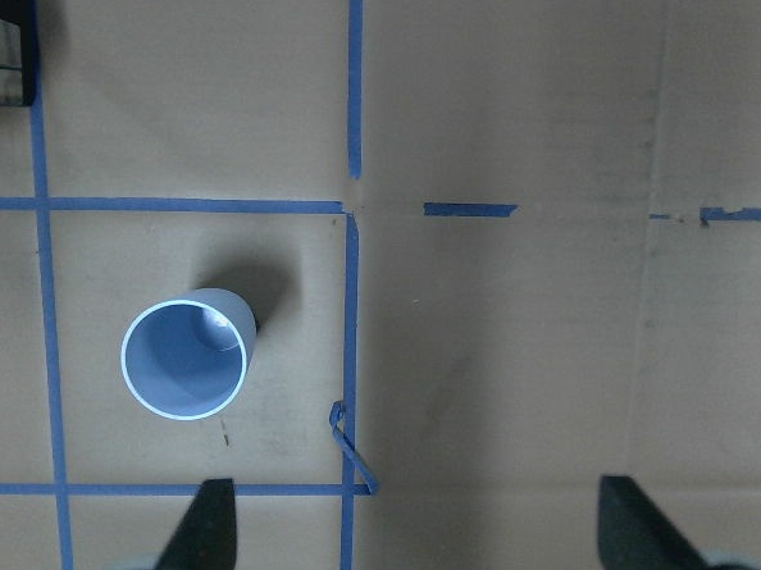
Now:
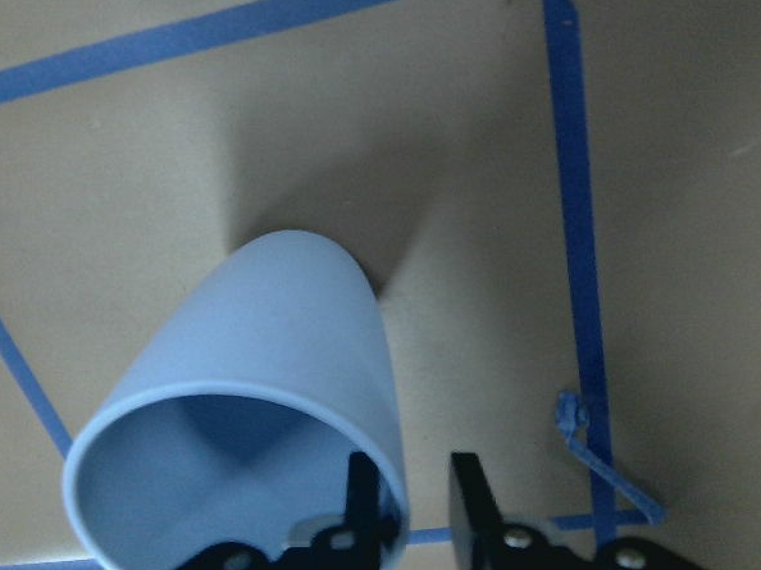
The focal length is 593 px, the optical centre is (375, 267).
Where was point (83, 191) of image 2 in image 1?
[132, 256]
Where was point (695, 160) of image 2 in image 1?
[398, 300]
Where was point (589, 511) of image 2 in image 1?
[341, 483]
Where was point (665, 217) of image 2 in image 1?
[385, 322]
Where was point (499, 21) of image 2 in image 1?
[329, 230]
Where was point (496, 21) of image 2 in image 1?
[328, 229]
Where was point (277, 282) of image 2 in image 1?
[222, 300]
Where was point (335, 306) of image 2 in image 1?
[241, 315]
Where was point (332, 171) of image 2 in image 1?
[250, 272]
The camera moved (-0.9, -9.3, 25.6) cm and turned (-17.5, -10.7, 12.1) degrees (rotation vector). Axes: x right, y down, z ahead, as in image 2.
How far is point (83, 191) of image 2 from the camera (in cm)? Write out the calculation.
In image 1: (132, 256)
Lens distortion: small
Corrected for the turn = (132, 256) rotated by (17.5, 10.7, -12.1) degrees = (230, 115)
Parallax in x = 230 - 83 = 147 px
Pixels from centre = 230 - 375 = -145 px
Depth = (focal length * move right - pixels from centre * move ahead) / parallax = (593 * (-0.9) - (-145) * 25.6) / 147 = (-533.7 - (-3712)) / 147 = 3178.3 / 147 = 21.6 cm
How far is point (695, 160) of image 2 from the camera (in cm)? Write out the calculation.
In image 1: (398, 300)
Lens distortion: small
Corrected for the turn = (398, 300) rotated by (17.5, 10.7, -12.1) degrees = (501, 97)
Parallax in x = 501 - 695 = -194 px
Pixels from centre = 501 - 375 = 126 px
Depth = (focal length * move right - pixels from centre * move ahead) / parallax = (593 * (-0.9) - 126 * 25.6) / (-194) = (-533.7 - 3225.6) / (-194) = -3759.3 / (-194) = 19.4 cm
